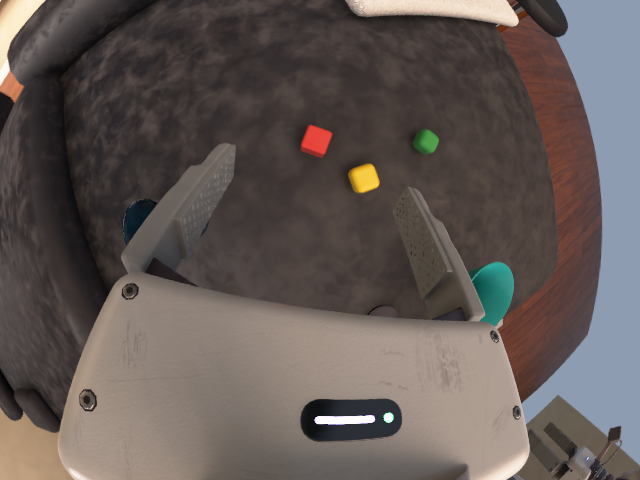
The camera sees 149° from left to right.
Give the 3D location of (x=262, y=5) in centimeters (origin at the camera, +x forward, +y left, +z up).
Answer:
(27.6, 10.1, 41.0)

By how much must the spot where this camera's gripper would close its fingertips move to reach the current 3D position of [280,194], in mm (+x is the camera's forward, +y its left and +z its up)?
(198, 57, 29)

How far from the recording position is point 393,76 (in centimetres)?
32.3

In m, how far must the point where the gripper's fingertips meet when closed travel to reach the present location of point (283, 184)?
0.207

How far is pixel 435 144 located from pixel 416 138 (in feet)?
0.100

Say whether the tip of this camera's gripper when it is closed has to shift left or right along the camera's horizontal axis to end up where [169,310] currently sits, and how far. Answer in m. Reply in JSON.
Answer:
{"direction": "left", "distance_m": 0.030}

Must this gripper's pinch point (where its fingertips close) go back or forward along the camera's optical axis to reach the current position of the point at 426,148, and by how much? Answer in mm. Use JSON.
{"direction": "forward", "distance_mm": 179}

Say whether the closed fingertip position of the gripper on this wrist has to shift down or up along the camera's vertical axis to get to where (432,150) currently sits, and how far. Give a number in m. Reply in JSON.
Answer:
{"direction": "up", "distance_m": 0.098}

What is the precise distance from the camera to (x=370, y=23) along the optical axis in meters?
0.300

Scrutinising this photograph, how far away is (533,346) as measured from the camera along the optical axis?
1.568 metres

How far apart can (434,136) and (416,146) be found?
1.30 inches

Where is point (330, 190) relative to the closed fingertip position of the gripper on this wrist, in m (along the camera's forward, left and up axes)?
(0.204, -0.015, 0.035)

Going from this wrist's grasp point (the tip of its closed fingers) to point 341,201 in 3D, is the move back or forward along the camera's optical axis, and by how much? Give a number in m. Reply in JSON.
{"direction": "forward", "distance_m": 0.209}

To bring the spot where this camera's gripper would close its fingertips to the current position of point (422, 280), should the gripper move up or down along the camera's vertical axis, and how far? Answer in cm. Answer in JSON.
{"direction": "down", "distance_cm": 5.6}

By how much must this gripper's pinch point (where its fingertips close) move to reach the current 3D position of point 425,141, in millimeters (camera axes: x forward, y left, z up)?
(173, -155, 108)

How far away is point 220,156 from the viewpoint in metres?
0.112

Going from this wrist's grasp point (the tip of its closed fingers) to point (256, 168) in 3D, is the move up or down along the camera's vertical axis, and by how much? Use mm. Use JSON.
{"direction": "up", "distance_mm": 66}

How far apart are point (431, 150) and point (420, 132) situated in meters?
0.032

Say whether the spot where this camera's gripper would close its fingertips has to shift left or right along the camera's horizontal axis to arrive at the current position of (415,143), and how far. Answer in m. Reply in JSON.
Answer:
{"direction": "right", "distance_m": 0.145}

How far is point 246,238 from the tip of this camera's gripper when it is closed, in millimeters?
233
